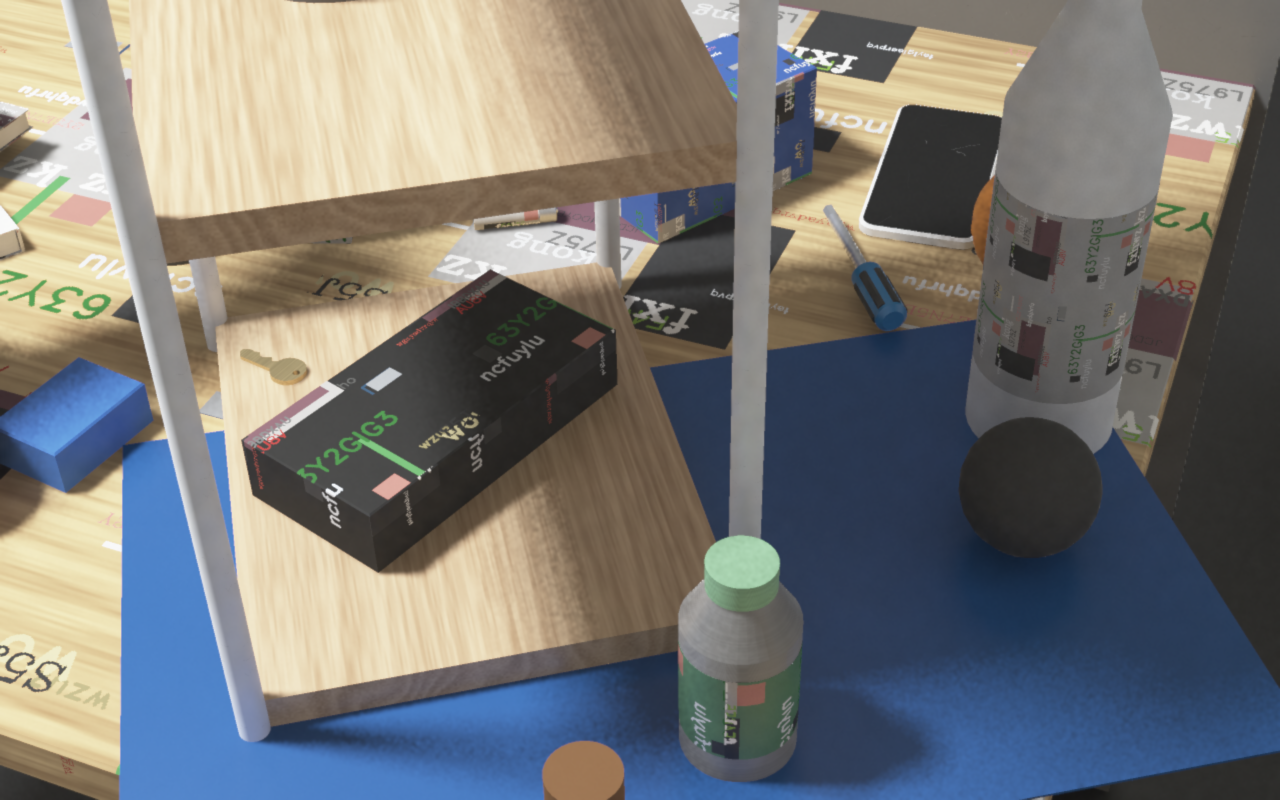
Q1. i need the depth for the key at (279, 368)
Tell me briefly.
A1. 96.8 centimeters or so.

Q2. Which one's nearer, the ball at (1030, 487) or the phone at (931, 176)? Tell me briefly.
A2. That's the ball.

Q3. Depth to pixel (346, 174), please. Tell me briefly.
A3. About 65.6 centimeters from the camera.

Q4. Is pixel (224, 642) further back in the scene than pixel (917, 479)?
A4. No.

